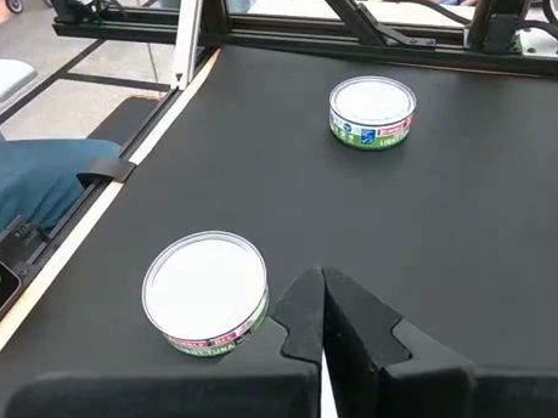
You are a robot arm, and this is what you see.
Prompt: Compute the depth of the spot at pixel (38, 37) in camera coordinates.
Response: around 2628 millimeters

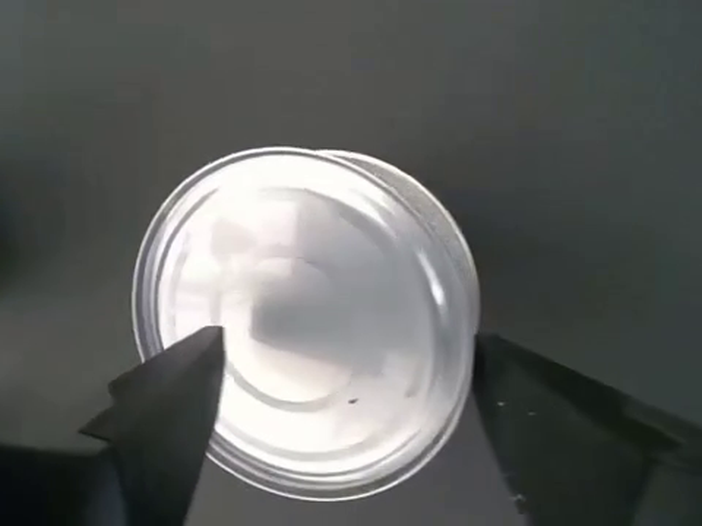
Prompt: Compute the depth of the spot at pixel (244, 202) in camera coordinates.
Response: around 105 millimeters

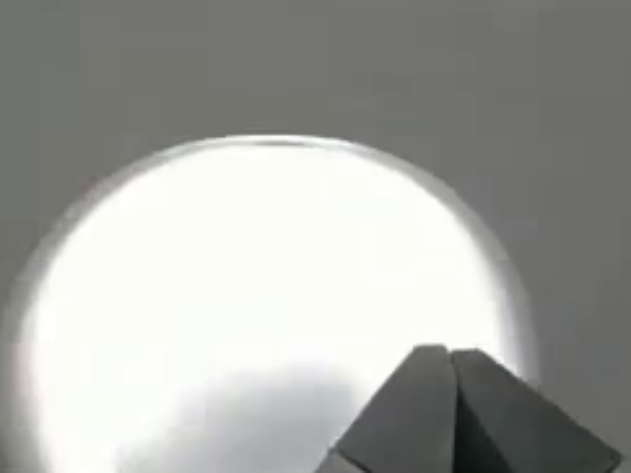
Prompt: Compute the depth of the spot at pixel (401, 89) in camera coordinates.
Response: around 196 millimeters

